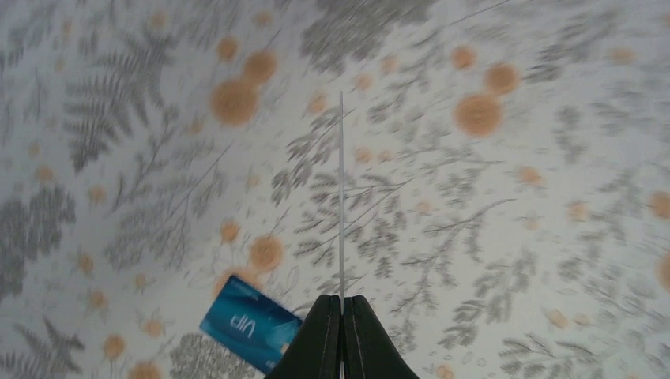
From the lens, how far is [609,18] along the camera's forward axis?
0.303 m

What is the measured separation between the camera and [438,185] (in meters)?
0.292

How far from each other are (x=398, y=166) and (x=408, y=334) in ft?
0.455

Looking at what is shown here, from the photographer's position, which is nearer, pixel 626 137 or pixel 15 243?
pixel 626 137

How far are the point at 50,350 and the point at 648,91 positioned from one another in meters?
0.562

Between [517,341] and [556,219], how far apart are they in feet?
0.338

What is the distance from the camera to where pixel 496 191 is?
0.287m

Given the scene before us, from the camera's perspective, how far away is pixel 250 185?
304mm

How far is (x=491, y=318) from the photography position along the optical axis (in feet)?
0.891

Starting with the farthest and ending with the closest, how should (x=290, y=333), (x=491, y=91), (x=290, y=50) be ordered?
(x=290, y=50)
(x=491, y=91)
(x=290, y=333)

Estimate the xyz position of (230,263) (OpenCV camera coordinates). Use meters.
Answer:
(-0.091, 0.064, 0.294)

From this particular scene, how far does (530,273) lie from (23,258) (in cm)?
44.4

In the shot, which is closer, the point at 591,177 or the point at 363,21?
the point at 591,177

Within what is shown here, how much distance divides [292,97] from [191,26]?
0.423 feet

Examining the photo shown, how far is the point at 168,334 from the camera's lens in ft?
0.946

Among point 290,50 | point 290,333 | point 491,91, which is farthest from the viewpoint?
point 290,50

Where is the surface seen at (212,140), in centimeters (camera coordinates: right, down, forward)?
(-11.4, -4.4, 31.3)

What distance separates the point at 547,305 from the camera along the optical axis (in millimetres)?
270

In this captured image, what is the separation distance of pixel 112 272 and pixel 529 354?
35.7 cm

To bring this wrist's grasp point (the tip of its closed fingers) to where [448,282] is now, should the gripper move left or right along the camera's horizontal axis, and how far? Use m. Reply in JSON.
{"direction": "right", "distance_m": 0.090}

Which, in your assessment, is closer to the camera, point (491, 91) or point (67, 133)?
point (491, 91)

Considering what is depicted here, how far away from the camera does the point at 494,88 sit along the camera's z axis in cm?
30.1

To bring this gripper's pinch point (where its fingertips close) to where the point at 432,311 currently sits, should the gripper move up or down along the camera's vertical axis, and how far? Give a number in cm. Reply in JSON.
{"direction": "down", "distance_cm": 6.5}

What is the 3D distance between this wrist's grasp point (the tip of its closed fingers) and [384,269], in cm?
19.5

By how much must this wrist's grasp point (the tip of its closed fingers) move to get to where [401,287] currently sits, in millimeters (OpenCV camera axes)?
(52, 47, 185)

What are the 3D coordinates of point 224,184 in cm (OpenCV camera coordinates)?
(-10.0, -0.4, 30.6)

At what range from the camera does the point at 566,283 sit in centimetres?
27.2
